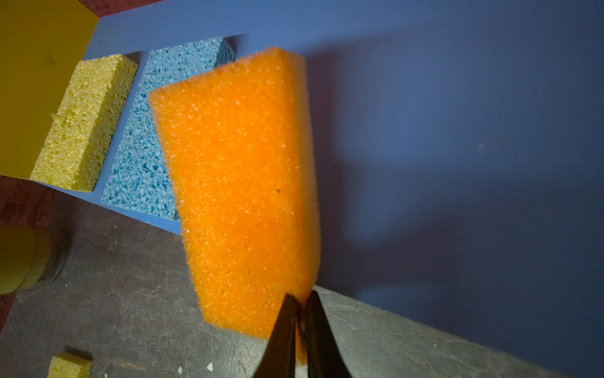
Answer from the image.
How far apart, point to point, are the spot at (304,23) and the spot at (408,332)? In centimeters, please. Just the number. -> 26.1
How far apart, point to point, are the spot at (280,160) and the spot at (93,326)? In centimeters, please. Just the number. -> 47.7
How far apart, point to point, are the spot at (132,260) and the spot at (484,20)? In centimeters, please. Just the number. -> 47.9
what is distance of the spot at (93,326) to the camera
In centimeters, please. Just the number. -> 34.5
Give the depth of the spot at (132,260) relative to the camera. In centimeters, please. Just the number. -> 34.9
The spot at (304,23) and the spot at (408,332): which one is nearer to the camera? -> spot at (304,23)
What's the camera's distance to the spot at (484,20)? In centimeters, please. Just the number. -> 10.3
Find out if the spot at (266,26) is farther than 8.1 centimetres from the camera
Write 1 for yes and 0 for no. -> 1
